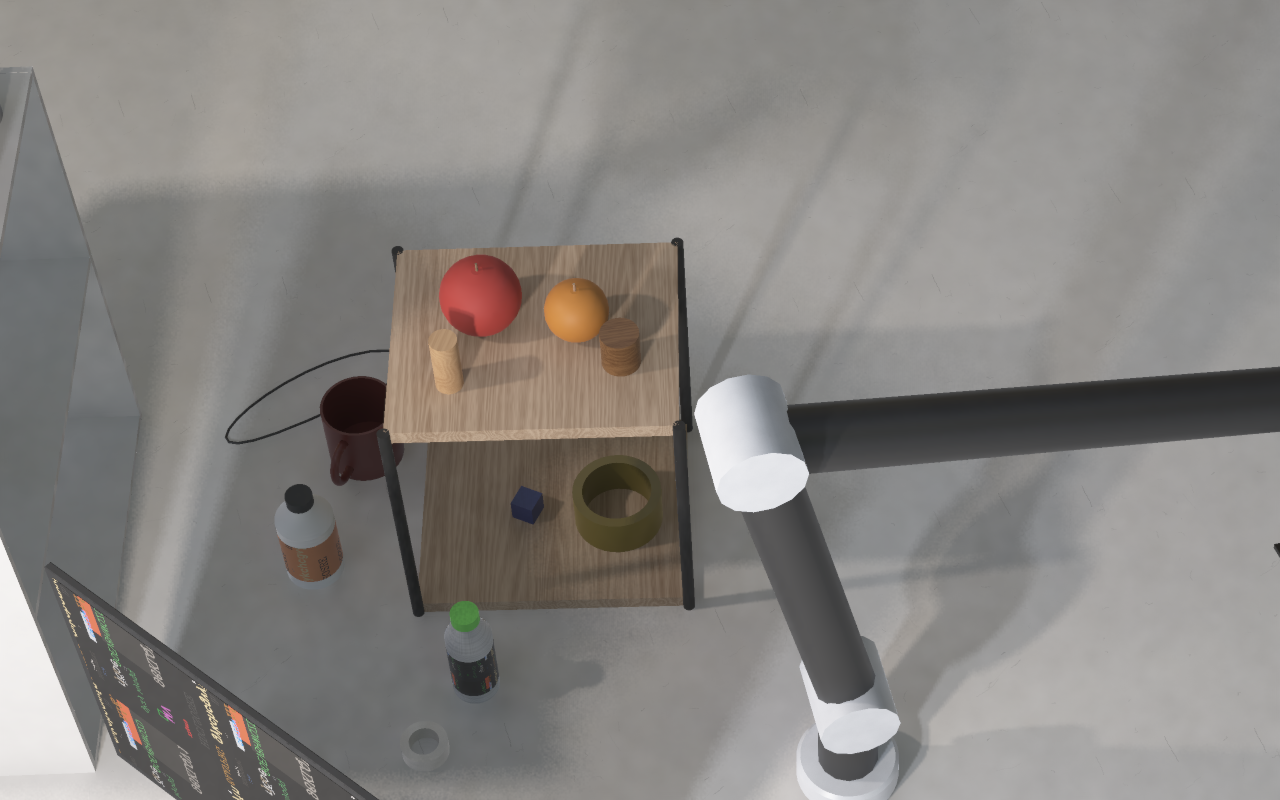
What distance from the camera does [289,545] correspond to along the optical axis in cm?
283.3

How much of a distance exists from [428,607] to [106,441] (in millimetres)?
453

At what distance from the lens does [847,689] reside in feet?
8.313

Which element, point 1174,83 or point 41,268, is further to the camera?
point 1174,83

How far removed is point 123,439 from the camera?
3.026m

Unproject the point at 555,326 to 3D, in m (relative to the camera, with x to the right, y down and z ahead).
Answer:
(-0.085, -0.074, 2.649)

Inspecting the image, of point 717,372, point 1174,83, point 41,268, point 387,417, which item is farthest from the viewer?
point 1174,83

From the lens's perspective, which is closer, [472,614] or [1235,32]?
[472,614]

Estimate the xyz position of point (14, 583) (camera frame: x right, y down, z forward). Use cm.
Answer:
(-59.0, 17.3, 248.8)

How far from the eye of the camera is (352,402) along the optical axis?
2.999 metres

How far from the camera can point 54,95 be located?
3.393m

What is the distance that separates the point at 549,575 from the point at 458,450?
0.205m

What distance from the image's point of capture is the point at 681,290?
2.810 m

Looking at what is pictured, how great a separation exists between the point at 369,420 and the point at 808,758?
68.1 centimetres

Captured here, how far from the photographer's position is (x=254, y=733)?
2.328 metres

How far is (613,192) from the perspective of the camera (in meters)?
3.241

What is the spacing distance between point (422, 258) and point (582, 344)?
210mm
